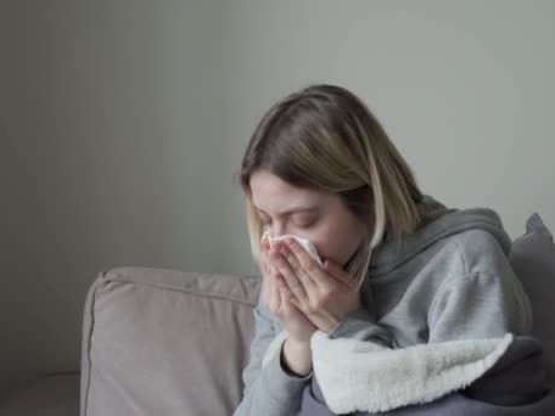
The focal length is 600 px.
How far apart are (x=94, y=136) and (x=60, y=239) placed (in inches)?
11.8

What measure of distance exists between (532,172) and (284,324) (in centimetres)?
92

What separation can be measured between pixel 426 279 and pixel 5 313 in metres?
1.27

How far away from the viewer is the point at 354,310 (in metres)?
0.97

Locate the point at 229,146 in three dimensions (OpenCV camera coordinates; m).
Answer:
(-0.13, -0.17, 1.66)

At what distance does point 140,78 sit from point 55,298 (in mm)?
660

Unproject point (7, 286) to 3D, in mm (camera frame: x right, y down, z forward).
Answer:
(-746, 218, 1692)

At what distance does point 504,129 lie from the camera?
5.20ft

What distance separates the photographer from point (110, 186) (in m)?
1.67

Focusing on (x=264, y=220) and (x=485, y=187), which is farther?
(x=485, y=187)

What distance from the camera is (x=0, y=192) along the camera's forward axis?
5.47 ft

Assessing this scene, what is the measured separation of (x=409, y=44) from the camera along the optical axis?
1.60 m

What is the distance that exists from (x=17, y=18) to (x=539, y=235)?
142cm

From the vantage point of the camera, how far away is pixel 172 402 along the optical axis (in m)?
1.16

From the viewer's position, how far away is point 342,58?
63.9 inches

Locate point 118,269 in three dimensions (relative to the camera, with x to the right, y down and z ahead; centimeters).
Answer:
(-35, 14, 133)

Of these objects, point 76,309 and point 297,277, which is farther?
point 76,309

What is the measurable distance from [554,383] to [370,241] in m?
0.40

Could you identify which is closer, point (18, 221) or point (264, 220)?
point (264, 220)

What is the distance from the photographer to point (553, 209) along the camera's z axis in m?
1.59

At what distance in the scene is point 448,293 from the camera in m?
0.87
